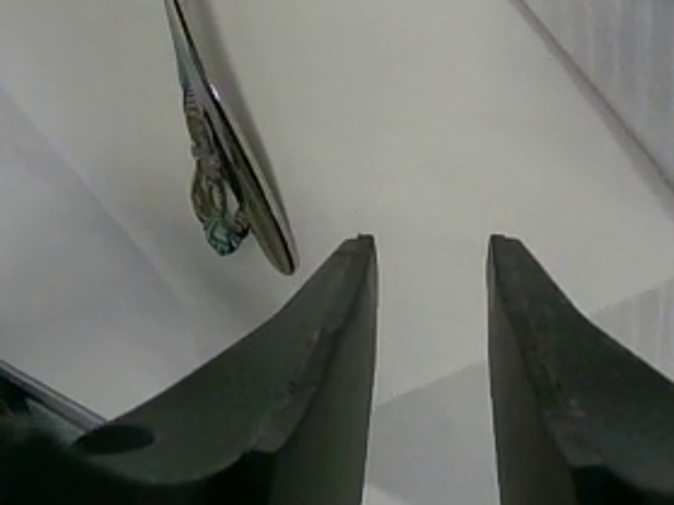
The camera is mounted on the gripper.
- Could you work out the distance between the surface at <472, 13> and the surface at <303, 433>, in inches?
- 5.5 inches
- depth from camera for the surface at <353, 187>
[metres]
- 0.259 metres
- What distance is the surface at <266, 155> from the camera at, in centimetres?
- 27.6 centimetres
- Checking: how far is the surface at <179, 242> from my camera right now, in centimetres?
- 33.8 centimetres
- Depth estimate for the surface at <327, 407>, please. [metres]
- 0.095 metres
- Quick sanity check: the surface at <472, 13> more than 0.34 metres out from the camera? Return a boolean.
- False
